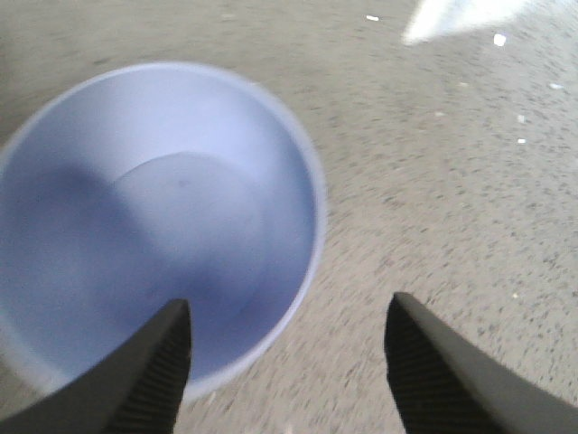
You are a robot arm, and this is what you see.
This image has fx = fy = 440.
Q1. Tell me the distance from the viewpoint to the spot at pixel (70, 315). (in cm) Just the number.
A1. 20.8

Q2. Tell me the distance from the viewpoint to the spot at pixel (328, 324). (in cm) Just the number.
A2. 25.7

Q3. Tell me the distance from the viewpoint to the spot at pixel (536, 277). (in cm) Just the number.
A3. 27.4

Q4. Tell me the distance from the viewpoint to the spot at pixel (148, 305). (in cm) Just the number.
A4. 23.8

Q5. Tell me the distance from the viewpoint to the spot at pixel (83, 367). (in cm) Just the number.
A5. 18.4

Q6. Tell me the distance from the viewpoint to the spot at pixel (436, 192). (in cm) Just the number.
A6. 28.6

Q7. How far away does the spot at pixel (549, 103) sit from the point where this was shot? (in cm) Just the number.
A7. 31.5

